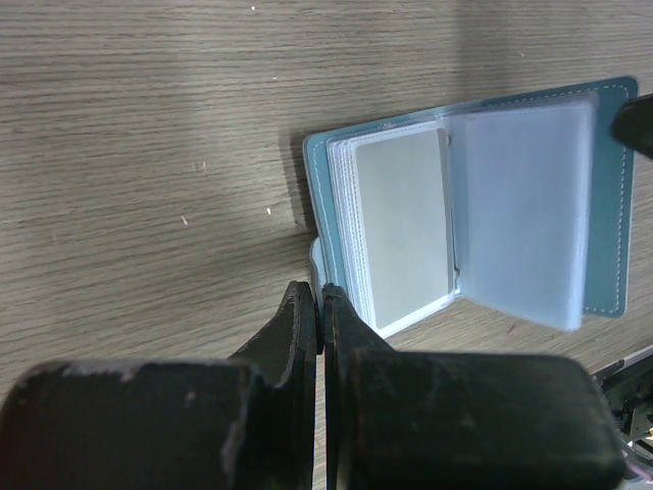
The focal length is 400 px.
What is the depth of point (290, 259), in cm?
18.1
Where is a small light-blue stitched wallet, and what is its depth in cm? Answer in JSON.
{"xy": [493, 203], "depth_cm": 18.4}
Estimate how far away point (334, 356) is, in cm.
8.1
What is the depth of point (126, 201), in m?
0.147
